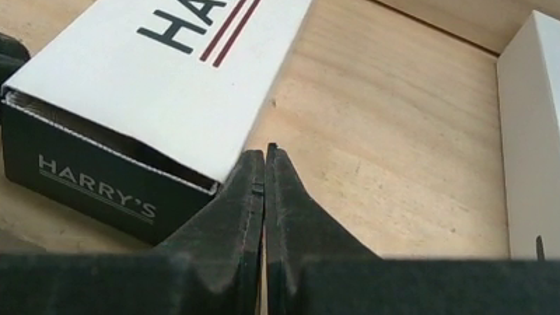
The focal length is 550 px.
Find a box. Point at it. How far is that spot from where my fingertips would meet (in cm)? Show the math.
Where the fingertips would meet: pixel (265, 162), depth ≈ 14.9 cm
Box: pixel (128, 119), depth ≈ 12.8 cm
Forward = object depth − fingertip depth = 12.8 − 14.9 = -2.1 cm
Right of the fingertips ≈ -3.2 cm
Down from the fingertips ≈ -1.3 cm
Straight-line distance = √(forward² + right² + down²) = √((-2.1)² + (-3.2)² + (-1.3)²) = 4.0 cm
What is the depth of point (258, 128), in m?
0.19
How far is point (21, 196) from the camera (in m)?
0.14
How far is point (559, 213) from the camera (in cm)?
16.1
